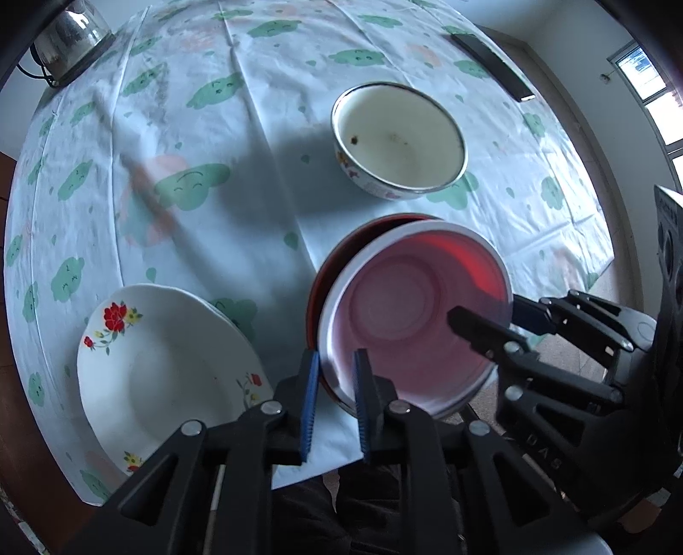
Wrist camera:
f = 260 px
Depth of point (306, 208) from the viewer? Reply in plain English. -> Measured from the camera, point (306, 208) is 198mm away.
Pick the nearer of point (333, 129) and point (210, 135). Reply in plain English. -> Of point (333, 129) and point (210, 135), the camera is closer to point (333, 129).
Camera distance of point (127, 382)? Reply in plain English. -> Measured from the camera, point (127, 382) is 159mm away.
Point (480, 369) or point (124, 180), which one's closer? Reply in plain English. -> In the comparison between point (124, 180) and point (480, 369), the closer to the camera is point (480, 369).
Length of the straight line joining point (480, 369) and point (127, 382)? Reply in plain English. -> Between point (480, 369) and point (127, 382), the distance is 270mm.
